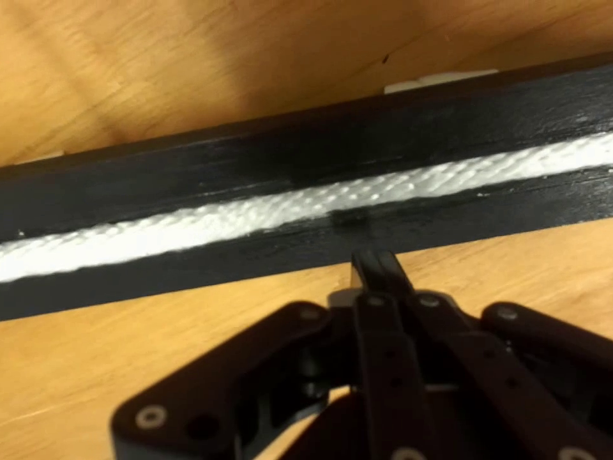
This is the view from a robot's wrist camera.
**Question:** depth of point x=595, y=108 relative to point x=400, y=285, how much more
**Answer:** 3.8 centimeters

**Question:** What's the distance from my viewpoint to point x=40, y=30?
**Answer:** 19.8 centimeters

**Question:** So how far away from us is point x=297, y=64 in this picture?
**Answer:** 21.4 centimeters

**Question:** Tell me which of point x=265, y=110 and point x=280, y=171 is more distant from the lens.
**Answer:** point x=265, y=110

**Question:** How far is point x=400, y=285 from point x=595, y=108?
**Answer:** 10.7 centimeters

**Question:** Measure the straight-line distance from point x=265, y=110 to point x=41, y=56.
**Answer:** 10.1 centimeters

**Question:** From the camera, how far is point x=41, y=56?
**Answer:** 20.4 centimeters

